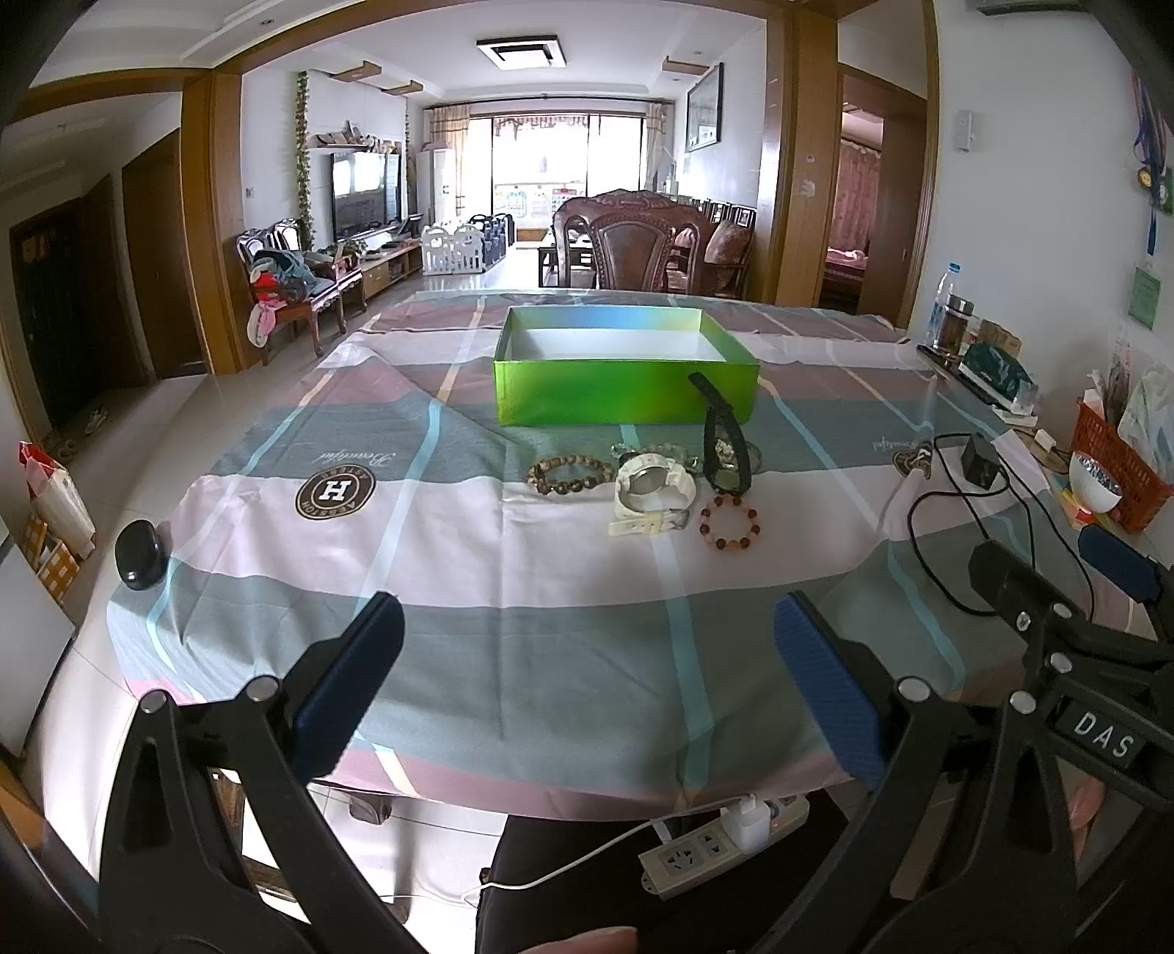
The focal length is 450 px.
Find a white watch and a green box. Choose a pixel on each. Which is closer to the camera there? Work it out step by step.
White watch: pixel (642, 475), depth: about 37.4 cm
Green box: pixel (564, 362), depth: about 42.4 cm
Compare the depths: 37.4 < 42.4
Answer: white watch
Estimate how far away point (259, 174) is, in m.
2.22
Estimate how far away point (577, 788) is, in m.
0.19
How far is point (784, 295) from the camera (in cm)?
226.8
